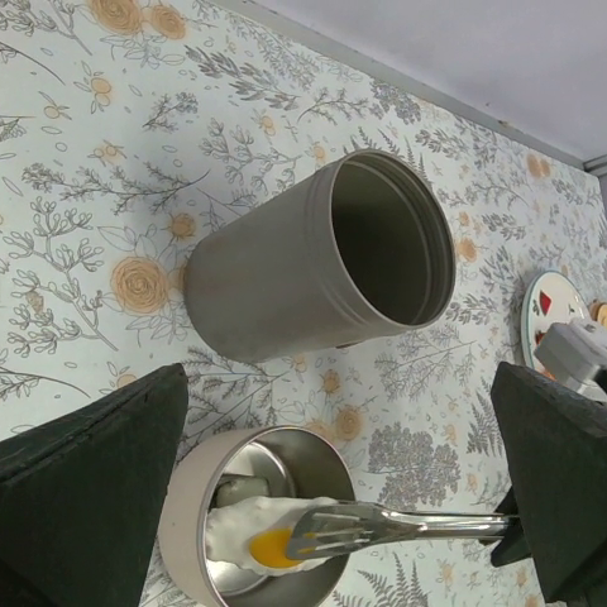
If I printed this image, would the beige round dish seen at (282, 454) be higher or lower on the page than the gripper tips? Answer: In the image, the beige round dish seen at (282, 454) appears lower than the gripper tips.
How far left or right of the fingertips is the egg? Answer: Estimate: 5.6 centimetres left.
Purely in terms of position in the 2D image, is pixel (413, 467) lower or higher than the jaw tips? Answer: In the 2D image, pixel (413, 467) appears lower than the jaw tips.
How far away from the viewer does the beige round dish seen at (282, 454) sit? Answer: Its depth is about 39.1 centimetres.
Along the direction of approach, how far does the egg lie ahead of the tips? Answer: The egg is 2.3 centimetres ahead.
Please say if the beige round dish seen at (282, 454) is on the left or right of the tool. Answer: The answer is left.
